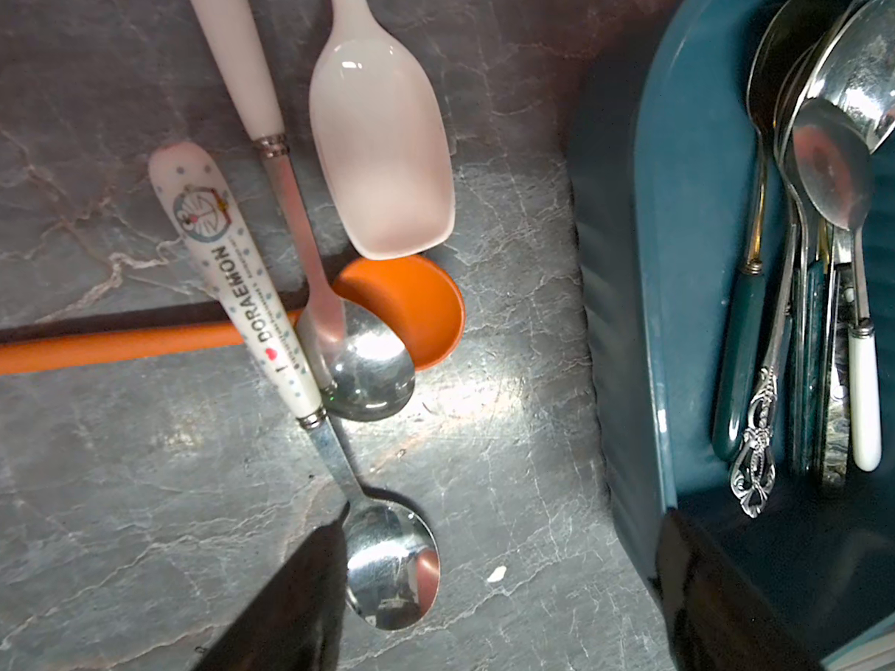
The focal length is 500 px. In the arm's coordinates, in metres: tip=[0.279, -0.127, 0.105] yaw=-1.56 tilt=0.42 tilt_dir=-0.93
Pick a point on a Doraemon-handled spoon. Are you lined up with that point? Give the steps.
Doraemon-handled spoon: pixel (247, 284)
Where the gripper would land: (426, 371)
Offset right in the picture ≈ -0.050 m
Offset up in the picture ≈ 0.035 m
Picture right, in the arm's axes = (cos(yaw), sin(yaw)) = (cos(-1.56), sin(-1.56)) = (0.011, -1.000)
Picture up, in the arm's axes = (-sin(yaw), cos(yaw)) = (1.000, 0.011)
Move = offset right * picture right + offset up * picture up = -0.050 * (0.011, -1.000) + 0.035 * (1.000, 0.011) = (0.034, 0.050) m
Target = tip + move = (0.279, -0.127) + (0.034, 0.050) = (0.313, -0.077) m
Length of the move = sqrt(0.034^2 + 0.050^2) = 0.060 m
Lined up (within 0.02 m)? 0.060 >= 0.02, so no
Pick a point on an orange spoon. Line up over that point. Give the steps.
Orange spoon: pixel (402, 299)
Where the gripper would land: (426, 371)
Offset right in the picture ≈ -0.007 m
Offset up in the picture ≈ 0.023 m
Picture right, in the arm's axes = (cos(yaw), sin(yaw)) = (cos(-1.56), sin(-1.56)) = (0.011, -1.000)
Picture up, in the arm's axes = (-sin(yaw), cos(yaw)) = (1.000, 0.011)
Move = offset right * picture right + offset up * picture up = -0.007 * (0.011, -1.000) + 0.023 * (1.000, 0.011) = (0.023, 0.007) m
Target = tip + move = (0.279, -0.127) + (0.023, 0.007) = (0.302, -0.120) m
Length of the move = sqrt(0.023^2 + 0.007^2) = 0.024 m
Lined up already (within 0.02 m)? 0.024 >= 0.02, so no
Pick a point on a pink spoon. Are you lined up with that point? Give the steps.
Pink spoon: pixel (376, 148)
Where the gripper would land: (426, 371)
Offset right in the picture ≈ -0.013 m
Offset up in the picture ≈ 0.068 m
Picture right, in the arm's axes = (cos(yaw), sin(yaw)) = (cos(-1.56), sin(-1.56)) = (0.011, -1.000)
Picture up, in the arm's axes = (-sin(yaw), cos(yaw)) = (1.000, 0.011)
Move = offset right * picture right + offset up * picture up = -0.013 * (0.011, -1.000) + 0.068 * (1.000, 0.011) = (0.068, 0.014) m
Target = tip + move = (0.279, -0.127) + (0.068, 0.014) = (0.347, -0.113) m
Length of the move = sqrt(0.068^2 + 0.014^2) = 0.069 m
Lined up (within 0.02 m)? 0.069 >= 0.02, so no
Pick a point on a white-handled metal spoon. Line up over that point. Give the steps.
White-handled metal spoon: pixel (295, 211)
Where the gripper would land: (426, 371)
Offset right in the picture ≈ -0.036 m
Offset up in the picture ≈ 0.051 m
Picture right, in the arm's axes = (cos(yaw), sin(yaw)) = (cos(-1.56), sin(-1.56)) = (0.011, -1.000)
Picture up, in the arm's axes = (-sin(yaw), cos(yaw)) = (1.000, 0.011)
Move = offset right * picture right + offset up * picture up = -0.036 * (0.011, -1.000) + 0.051 * (1.000, 0.011) = (0.051, 0.037) m
Target = tip + move = (0.279, -0.127) + (0.051, 0.037) = (0.330, -0.090) m
Length of the move = sqrt(0.051^2 + 0.037^2) = 0.063 m
Lined up already (within 0.02 m)? 0.063 >= 0.02, so no
